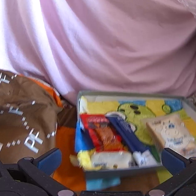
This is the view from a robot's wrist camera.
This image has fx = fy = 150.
Prompt: Kindly provide the distance between the red snack packet at (103, 133) and pixel (163, 143). (Unit: mm) Tell me briefly.
Response: It's about 121 millimeters.

Prompt: How far off is the dark blue packet at (126, 135) from whoever took this picture? (Unit: mm) Tell me briefly.
Response: 314 millimeters.

Prompt: Is the gap between the camera and the red snack packet at (103, 133) smaller than 600 millimeters? Answer yes or no.
Response: Yes

